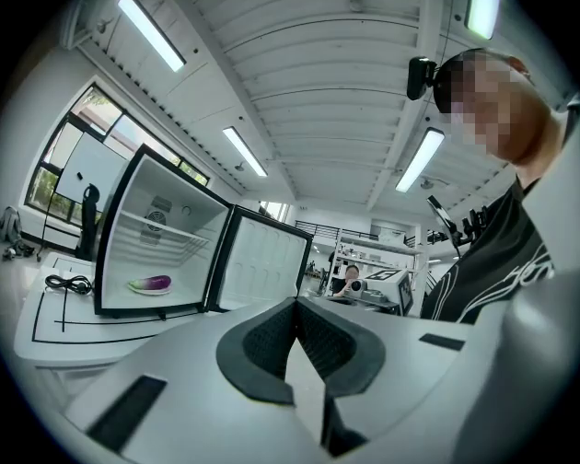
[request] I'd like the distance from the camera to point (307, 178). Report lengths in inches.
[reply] Roughly 121.5 inches from the viewpoint.
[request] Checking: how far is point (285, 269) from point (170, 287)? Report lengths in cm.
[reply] Just about 53.5 centimeters.
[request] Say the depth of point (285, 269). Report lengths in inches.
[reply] It's 26.2 inches away.
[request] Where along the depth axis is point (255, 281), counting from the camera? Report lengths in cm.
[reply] It's about 59.8 centimeters away.
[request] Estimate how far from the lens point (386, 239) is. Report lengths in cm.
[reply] 272.0 centimeters or so.
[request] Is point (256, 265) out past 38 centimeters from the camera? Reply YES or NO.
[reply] YES
